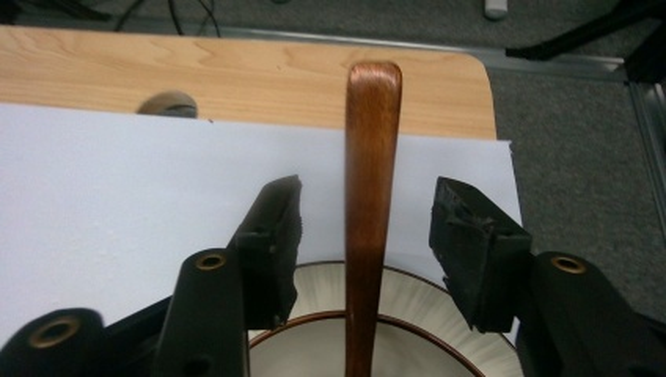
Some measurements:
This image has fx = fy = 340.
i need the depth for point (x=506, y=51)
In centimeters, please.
~112.2 centimeters.
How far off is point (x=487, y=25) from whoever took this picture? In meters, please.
~1.171 meters.
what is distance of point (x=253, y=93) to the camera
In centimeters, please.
~27.5 centimeters.
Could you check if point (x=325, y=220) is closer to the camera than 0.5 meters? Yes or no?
Yes.
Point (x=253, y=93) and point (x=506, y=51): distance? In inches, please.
~44.3 inches.
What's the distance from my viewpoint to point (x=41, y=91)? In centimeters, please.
~28.3 centimeters.
